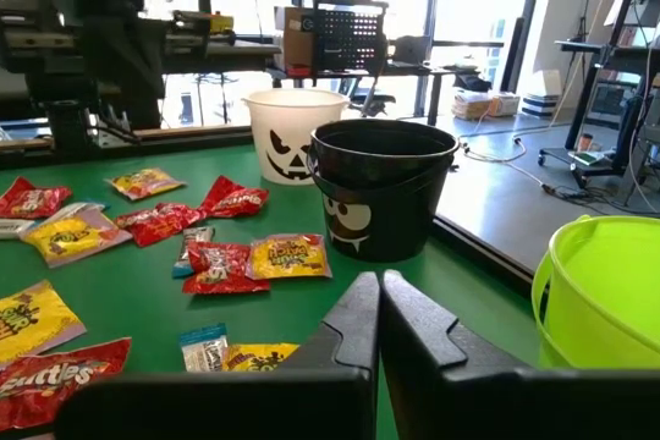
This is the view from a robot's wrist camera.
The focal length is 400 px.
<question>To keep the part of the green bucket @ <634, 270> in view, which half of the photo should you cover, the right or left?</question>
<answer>left</answer>
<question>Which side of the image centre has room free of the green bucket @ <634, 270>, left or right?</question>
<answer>left</answer>
